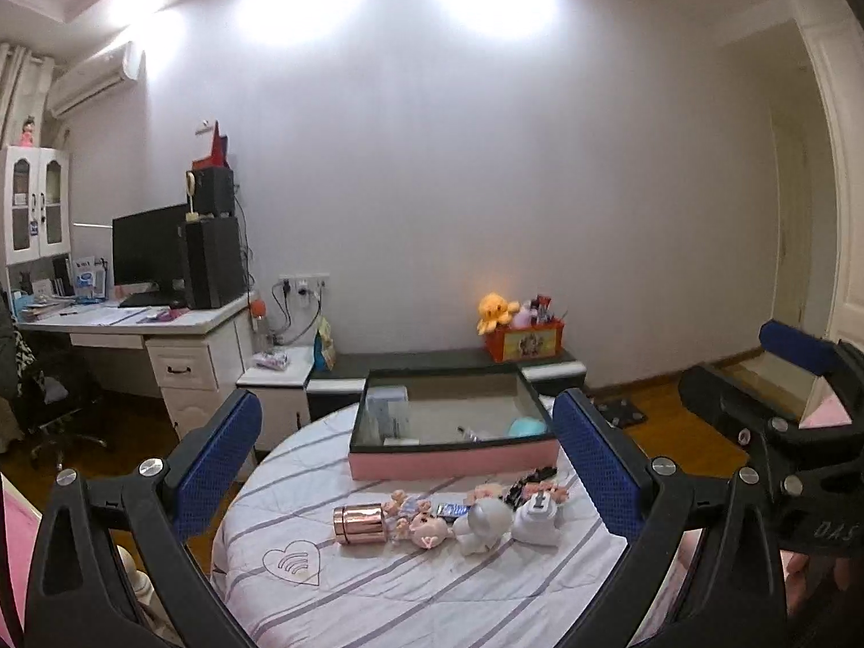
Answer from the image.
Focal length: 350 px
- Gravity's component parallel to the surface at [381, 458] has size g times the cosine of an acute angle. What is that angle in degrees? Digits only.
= 6
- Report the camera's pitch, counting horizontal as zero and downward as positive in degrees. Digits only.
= 18
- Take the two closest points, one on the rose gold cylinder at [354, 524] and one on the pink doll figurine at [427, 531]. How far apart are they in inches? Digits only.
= 1
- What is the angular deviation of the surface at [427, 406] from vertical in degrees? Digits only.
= 86
